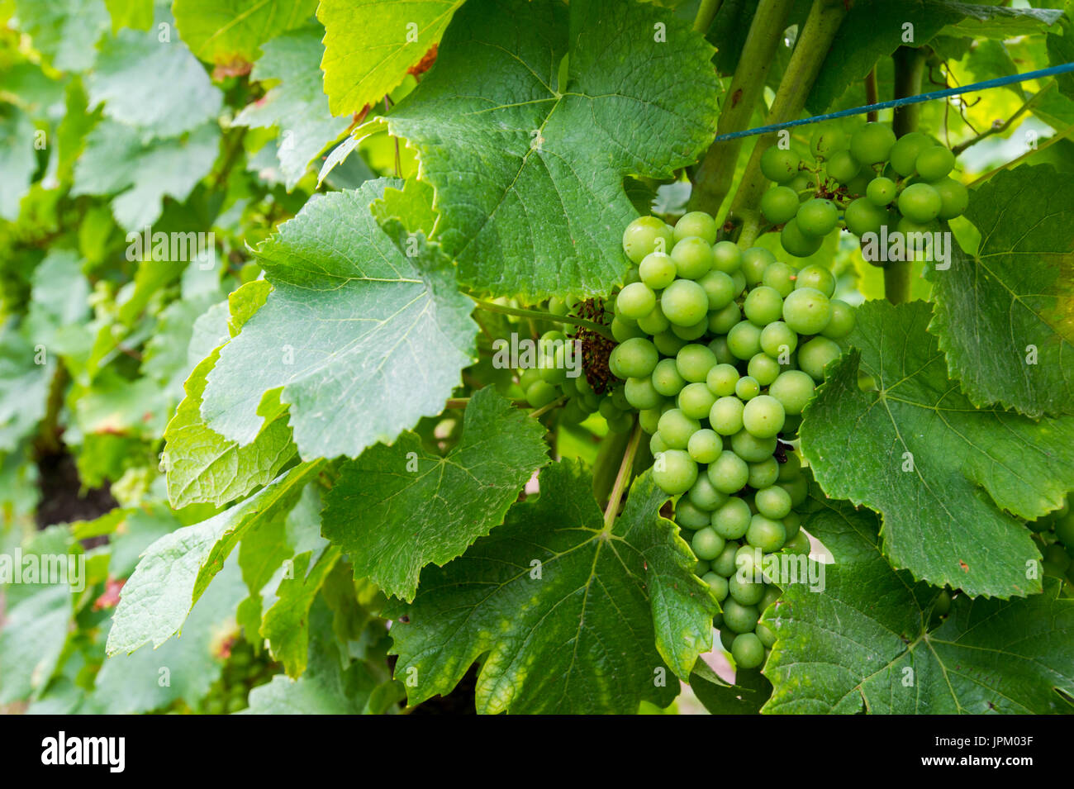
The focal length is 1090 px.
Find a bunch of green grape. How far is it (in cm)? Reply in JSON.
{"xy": [724, 398], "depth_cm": 34.5}
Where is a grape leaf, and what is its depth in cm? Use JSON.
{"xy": [547, 609], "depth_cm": 37.6}
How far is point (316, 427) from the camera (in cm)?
30.5
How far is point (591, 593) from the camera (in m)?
0.378
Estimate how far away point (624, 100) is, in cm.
35.3
